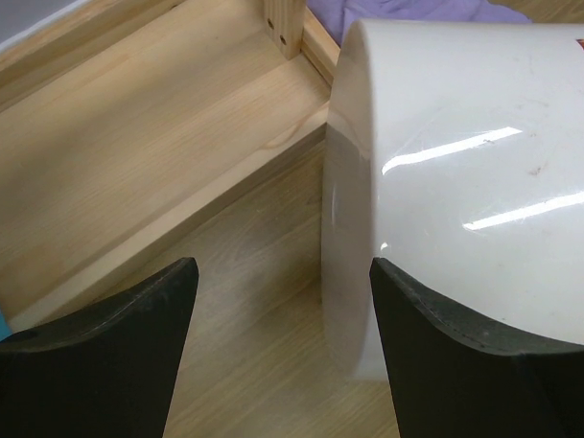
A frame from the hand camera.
Q: What depth does the camera see the spot at pixel (123, 350) at?
A: About 9.0 cm.
Q: Which of the spot at pixel (291, 379) and the spot at pixel (509, 109) is the camera farther from?
A: The spot at pixel (291, 379).
Q: Which lies at the greater depth: the spot at pixel (271, 129) or the spot at pixel (543, 211)?
A: The spot at pixel (271, 129).
Q: Give the depth of the spot at pixel (444, 107) relative to the camera.
A: About 15.7 cm.
Q: What's the camera depth reading for the spot at pixel (91, 281)?
A: About 33.2 cm.
